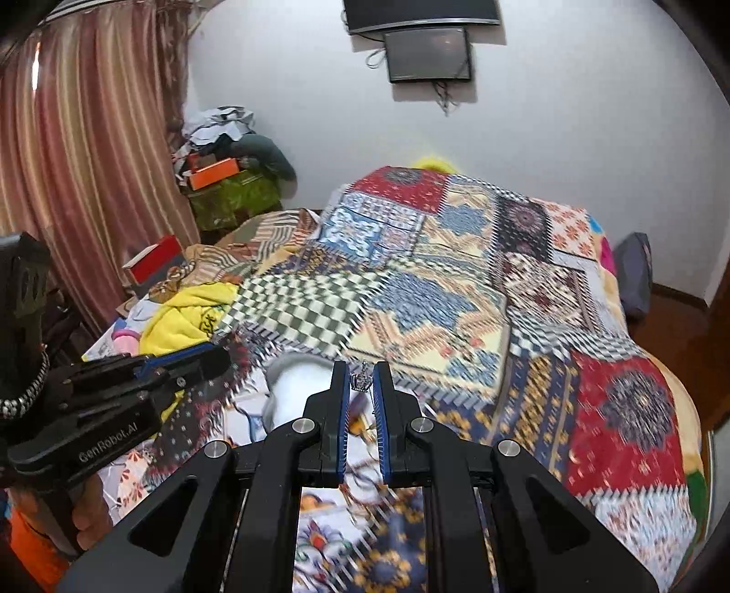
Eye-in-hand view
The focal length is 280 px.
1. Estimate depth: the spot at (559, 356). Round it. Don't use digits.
Twenty-five centimetres.
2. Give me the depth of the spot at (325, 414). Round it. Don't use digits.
Nine centimetres.
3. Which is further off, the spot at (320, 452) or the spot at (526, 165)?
The spot at (526, 165).
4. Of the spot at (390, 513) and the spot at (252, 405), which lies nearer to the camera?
The spot at (390, 513).
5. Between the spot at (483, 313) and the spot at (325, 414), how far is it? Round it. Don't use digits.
Twenty-nine centimetres.
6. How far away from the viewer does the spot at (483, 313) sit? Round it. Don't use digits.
Thirty-two centimetres.
